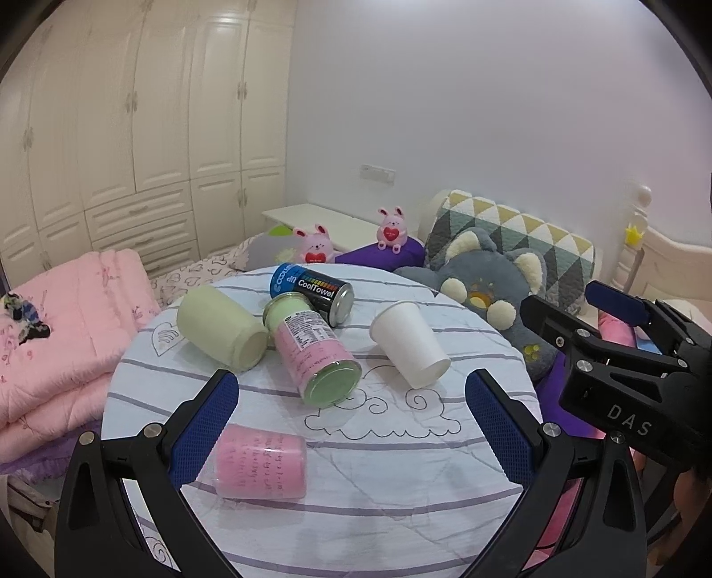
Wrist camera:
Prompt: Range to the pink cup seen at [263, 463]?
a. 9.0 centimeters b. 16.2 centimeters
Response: b.

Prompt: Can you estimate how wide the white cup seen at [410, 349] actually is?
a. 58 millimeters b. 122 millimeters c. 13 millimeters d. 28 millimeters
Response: a.

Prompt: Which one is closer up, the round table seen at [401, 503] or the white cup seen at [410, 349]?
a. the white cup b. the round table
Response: b.

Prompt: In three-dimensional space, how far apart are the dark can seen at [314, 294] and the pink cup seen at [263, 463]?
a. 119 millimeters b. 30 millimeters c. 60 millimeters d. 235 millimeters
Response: d.

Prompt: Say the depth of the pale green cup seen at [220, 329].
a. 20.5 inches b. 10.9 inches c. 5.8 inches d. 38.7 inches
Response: b.

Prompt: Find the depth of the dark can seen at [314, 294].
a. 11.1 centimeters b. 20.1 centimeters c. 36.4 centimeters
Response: c.

